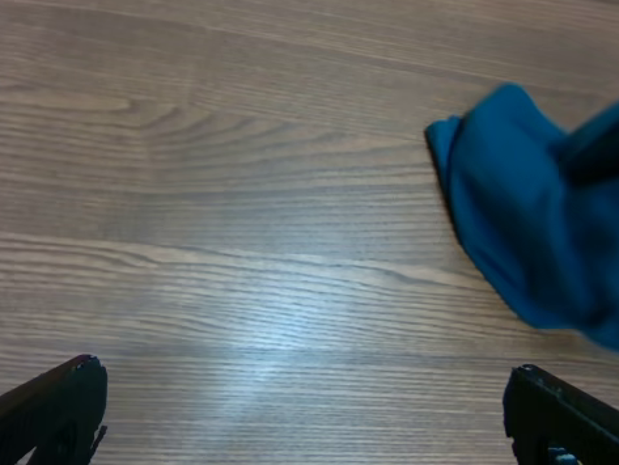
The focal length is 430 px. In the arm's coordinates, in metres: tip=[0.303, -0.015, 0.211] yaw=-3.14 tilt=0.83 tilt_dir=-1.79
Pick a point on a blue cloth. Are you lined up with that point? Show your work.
Blue cloth: at (588, 208)
Spot straight below the gripper: (233, 383)
Error right in the image ≈ 0.260 m
Error up in the image ≈ 0.129 m
Image right, in the arm's axes = (cos(yaw), sin(yaw)) = (cos(-3.14), sin(-3.14)) = (-1.000, -0.002)
Image up, in the arm's axes = (-sin(yaw), cos(yaw)) = (0.002, -1.000)
Move = error right · image right + error up · image up = 0.260 · (-1.000, -0.002) + 0.129 · (0.002, -1.000) = (-0.260, -0.130) m
New position = tip + move = (0.303, -0.015) + (-0.260, -0.130) = (0.043, -0.145) m
Length of the move = √((-0.260)² + (-0.130)²) = 0.291 m
Lined up (within 0.02 m)? 0.291 ≥ 0.02, so no
